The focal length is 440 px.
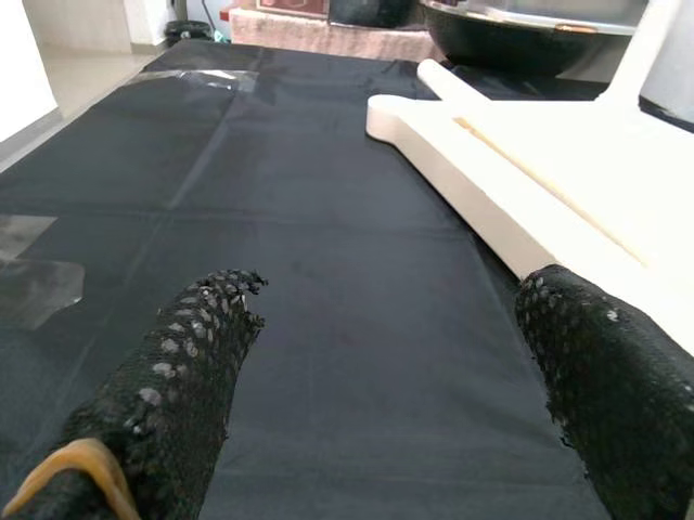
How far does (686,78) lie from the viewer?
679 mm

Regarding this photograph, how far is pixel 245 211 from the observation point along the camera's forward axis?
335 mm

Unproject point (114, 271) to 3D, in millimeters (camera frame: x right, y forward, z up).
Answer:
(-141, 266, -10)

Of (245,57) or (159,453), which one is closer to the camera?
(159,453)

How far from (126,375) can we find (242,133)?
1.375ft

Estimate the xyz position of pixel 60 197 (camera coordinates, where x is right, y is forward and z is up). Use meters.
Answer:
(-0.210, 0.321, 0.042)

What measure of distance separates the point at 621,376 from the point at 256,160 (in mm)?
376

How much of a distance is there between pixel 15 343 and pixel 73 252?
0.07 m

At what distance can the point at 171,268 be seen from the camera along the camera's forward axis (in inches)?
10.78

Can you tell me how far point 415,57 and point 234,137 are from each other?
0.82m

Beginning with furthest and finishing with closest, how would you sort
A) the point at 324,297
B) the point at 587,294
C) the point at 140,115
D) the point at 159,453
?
the point at 140,115
the point at 324,297
the point at 587,294
the point at 159,453

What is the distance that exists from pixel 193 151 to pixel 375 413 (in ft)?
1.00

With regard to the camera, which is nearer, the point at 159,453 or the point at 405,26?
the point at 159,453

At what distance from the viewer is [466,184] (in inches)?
14.16

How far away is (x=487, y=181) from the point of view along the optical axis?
0.35m

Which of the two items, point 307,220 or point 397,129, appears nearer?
point 307,220

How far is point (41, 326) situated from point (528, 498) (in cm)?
24.8

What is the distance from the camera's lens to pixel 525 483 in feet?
0.62

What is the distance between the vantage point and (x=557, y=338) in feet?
0.27

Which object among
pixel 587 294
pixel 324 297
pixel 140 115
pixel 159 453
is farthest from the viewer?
pixel 140 115

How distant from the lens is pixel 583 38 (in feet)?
2.34

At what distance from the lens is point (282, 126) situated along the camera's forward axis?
47.7 centimetres

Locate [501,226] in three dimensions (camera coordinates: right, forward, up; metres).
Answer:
(0.113, 0.320, 0.020)
